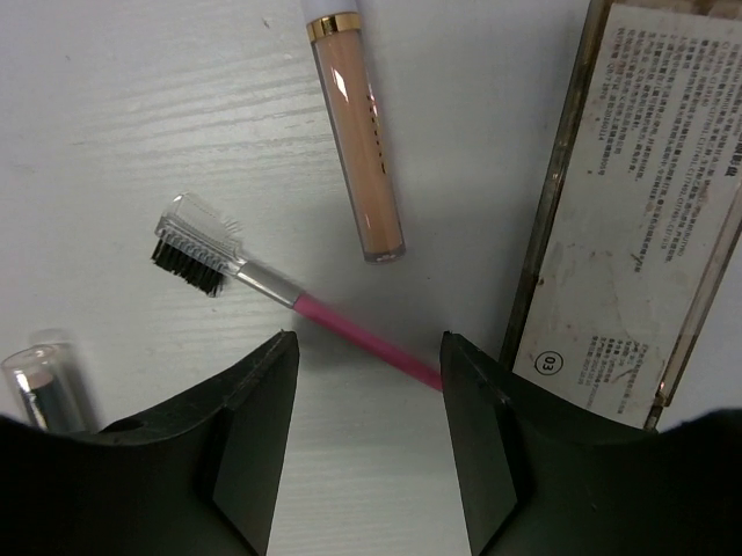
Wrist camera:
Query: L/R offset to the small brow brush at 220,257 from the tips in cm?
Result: Left 4.6 cm
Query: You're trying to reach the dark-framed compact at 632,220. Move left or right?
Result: Right
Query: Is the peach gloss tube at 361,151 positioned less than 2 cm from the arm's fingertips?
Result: No
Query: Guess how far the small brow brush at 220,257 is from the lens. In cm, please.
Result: 14.4 cm
